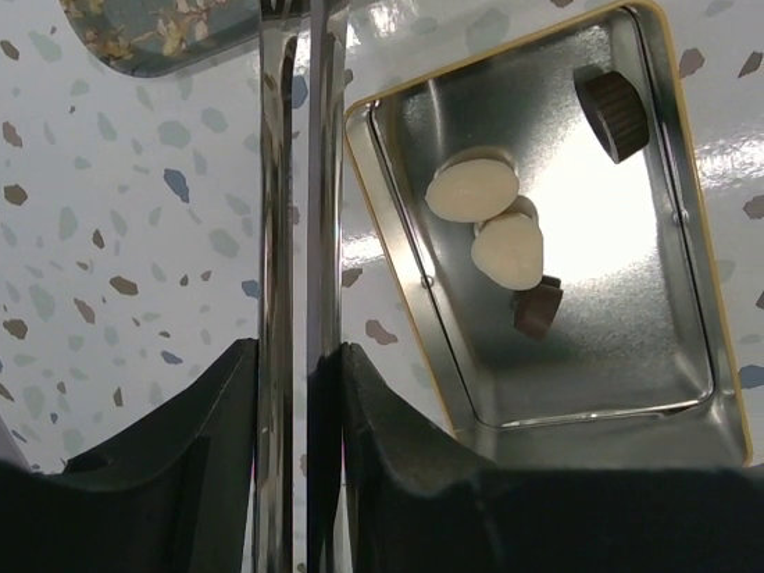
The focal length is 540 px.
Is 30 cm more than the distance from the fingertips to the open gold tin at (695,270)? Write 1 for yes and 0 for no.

1

